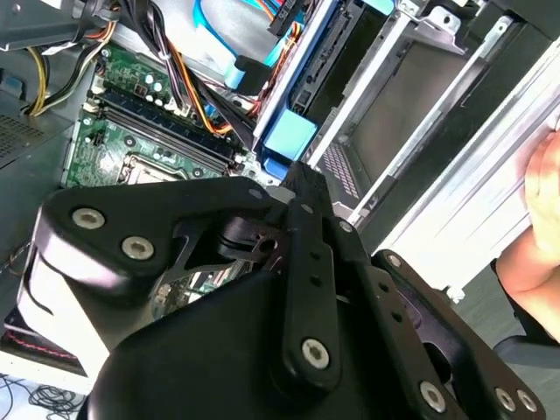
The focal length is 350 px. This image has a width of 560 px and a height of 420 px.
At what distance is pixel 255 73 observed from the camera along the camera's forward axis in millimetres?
135

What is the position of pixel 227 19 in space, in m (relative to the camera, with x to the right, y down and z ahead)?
(-0.047, -0.171, 0.313)

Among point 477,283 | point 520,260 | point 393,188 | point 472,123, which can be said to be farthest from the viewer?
point 477,283

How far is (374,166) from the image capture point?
0.280 metres

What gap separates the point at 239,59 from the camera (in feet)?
0.439

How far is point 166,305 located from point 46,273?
374 mm

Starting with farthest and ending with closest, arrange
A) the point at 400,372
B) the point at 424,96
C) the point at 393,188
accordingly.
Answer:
the point at 424,96
the point at 393,188
the point at 400,372

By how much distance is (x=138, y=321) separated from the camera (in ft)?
0.233

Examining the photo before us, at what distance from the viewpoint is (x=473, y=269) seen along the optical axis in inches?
18.25

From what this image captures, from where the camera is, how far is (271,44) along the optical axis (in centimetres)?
32.3

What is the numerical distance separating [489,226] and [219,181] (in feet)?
1.399

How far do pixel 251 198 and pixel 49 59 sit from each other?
0.324 metres

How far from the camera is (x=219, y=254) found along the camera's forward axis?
0.109 meters

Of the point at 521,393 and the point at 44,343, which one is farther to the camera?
the point at 44,343

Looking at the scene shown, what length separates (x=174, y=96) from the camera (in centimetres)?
28.8

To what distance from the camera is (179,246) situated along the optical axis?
96 mm

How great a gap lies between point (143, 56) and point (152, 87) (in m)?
0.029

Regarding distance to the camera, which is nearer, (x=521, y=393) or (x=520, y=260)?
(x=521, y=393)

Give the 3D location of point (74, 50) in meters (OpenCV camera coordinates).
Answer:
(-0.189, -0.146, 0.317)

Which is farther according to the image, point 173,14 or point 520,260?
point 520,260

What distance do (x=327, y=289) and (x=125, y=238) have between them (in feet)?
0.154

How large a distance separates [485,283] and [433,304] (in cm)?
176.8

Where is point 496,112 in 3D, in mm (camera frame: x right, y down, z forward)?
(115, -50, 181)
